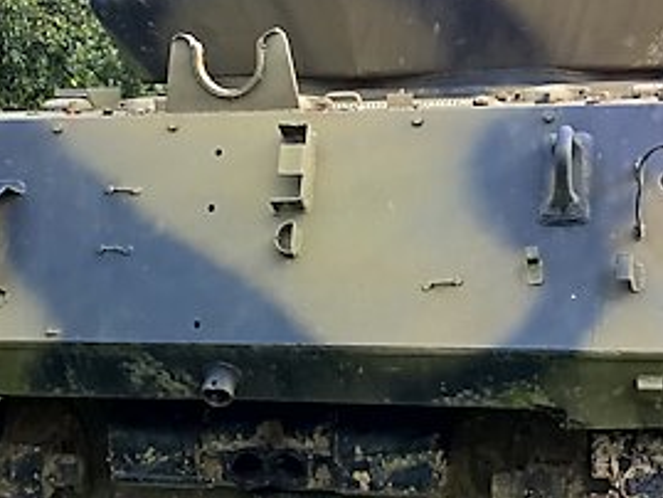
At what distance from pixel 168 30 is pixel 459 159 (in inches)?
95.6

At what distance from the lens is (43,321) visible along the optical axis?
12.5 ft

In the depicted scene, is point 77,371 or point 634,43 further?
point 634,43

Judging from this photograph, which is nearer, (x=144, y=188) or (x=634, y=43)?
(x=144, y=188)

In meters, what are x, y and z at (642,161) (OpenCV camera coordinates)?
(0.78, -0.22, 3.72)

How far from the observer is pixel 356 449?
418 centimetres

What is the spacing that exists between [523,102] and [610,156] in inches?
16.8

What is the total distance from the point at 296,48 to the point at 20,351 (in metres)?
2.31

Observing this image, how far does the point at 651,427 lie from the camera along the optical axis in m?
3.78

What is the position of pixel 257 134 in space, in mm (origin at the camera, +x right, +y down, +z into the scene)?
(-207, -320, 4082)

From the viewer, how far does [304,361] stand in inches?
146

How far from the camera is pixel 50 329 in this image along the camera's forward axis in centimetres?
380

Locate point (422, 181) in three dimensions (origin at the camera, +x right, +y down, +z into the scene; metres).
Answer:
(0.24, -0.18, 3.94)

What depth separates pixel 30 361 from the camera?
152 inches

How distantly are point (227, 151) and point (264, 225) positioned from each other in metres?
0.29

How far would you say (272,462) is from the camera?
4.24m

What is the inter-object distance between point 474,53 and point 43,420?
7.09ft

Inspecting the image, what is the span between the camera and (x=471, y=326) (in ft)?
11.9

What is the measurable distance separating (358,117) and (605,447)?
1110 millimetres

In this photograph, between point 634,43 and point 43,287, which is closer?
point 43,287

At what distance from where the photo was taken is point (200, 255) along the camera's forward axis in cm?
387
